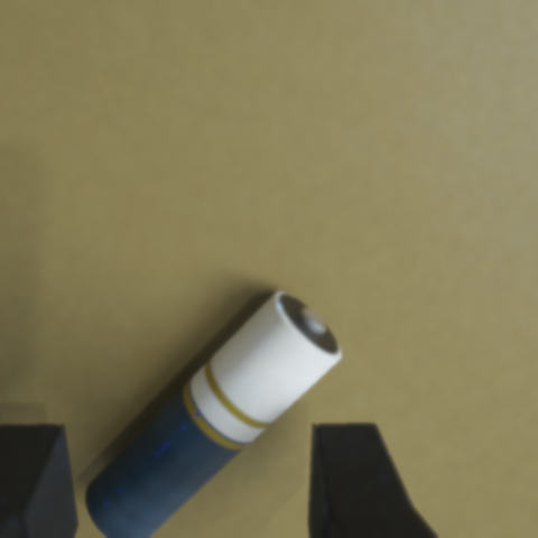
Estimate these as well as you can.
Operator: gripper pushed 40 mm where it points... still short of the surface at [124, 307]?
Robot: no
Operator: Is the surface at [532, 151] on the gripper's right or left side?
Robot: right
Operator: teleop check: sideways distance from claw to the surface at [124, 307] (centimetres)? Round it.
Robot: left: 1 cm
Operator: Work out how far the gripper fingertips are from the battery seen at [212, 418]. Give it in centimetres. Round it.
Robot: about 1 cm
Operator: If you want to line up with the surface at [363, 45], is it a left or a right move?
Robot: right
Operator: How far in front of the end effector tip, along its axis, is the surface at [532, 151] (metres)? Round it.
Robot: about 0.02 m
